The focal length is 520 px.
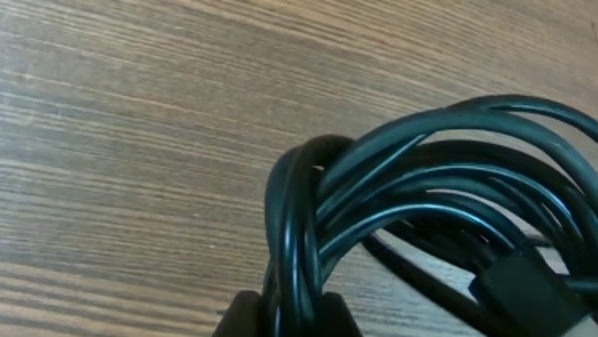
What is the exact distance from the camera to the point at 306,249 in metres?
0.086

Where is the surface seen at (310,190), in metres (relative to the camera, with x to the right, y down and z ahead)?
(0.002, 0.004, 0.093)

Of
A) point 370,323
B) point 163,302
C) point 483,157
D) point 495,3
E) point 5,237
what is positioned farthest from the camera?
point 495,3

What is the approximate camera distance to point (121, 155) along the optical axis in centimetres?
21.5

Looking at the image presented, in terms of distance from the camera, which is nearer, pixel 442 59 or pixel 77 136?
pixel 77 136

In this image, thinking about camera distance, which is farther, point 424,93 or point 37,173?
point 424,93

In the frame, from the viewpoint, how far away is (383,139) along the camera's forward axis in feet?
0.330

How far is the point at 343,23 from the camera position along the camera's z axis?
9.93 inches

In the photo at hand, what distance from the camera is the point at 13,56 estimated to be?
200 mm

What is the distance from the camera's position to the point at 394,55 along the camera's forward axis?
26.2cm

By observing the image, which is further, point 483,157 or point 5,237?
point 5,237

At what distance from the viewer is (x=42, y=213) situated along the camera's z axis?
20.3 cm

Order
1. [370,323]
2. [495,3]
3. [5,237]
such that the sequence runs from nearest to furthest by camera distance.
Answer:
[5,237] < [370,323] < [495,3]

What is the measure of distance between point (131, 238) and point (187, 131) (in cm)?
5.0

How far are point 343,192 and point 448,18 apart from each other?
0.208 m

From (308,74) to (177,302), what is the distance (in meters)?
0.118

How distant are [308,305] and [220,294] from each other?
0.151 m

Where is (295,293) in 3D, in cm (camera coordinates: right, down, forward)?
(-0.1, 2.0, 8.4)

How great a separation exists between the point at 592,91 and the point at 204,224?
0.243m

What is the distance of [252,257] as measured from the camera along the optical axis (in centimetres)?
23.3

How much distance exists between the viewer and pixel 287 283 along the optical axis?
0.084 metres

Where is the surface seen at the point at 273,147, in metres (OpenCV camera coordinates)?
(-0.012, -0.010, 0.238)

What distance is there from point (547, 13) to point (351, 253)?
18.5 centimetres
